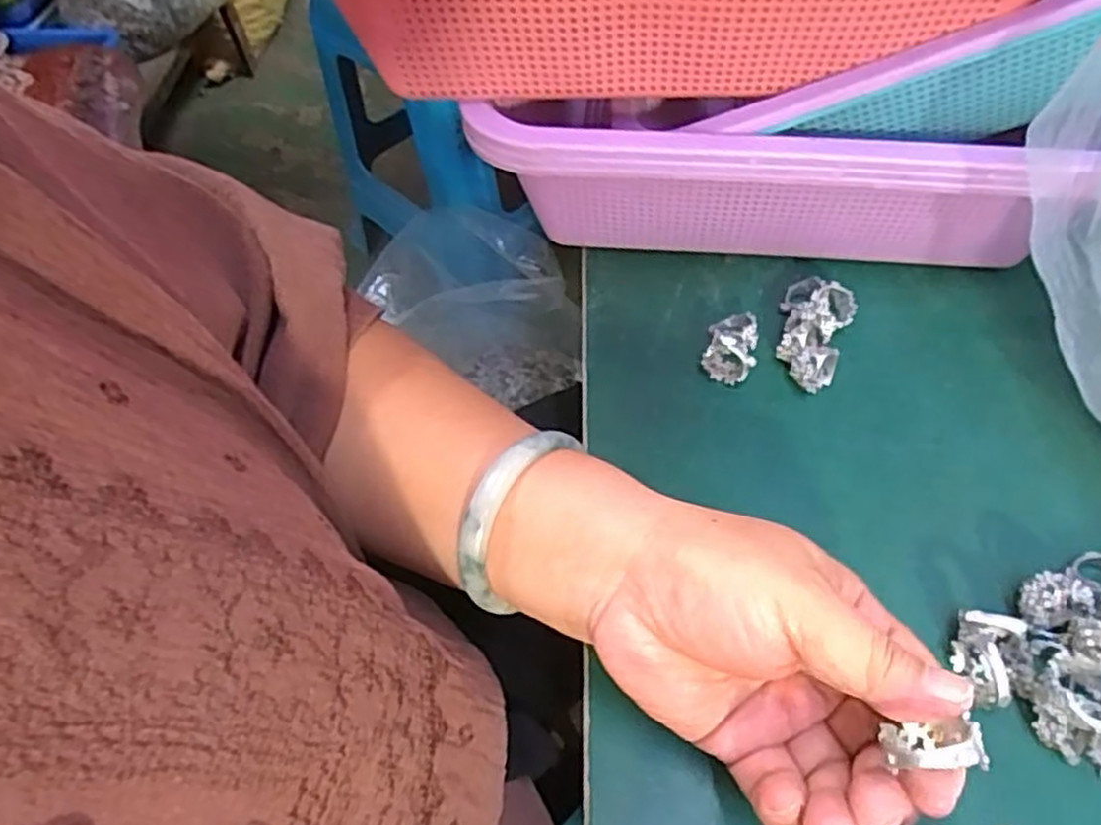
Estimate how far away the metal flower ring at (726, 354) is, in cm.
35.2
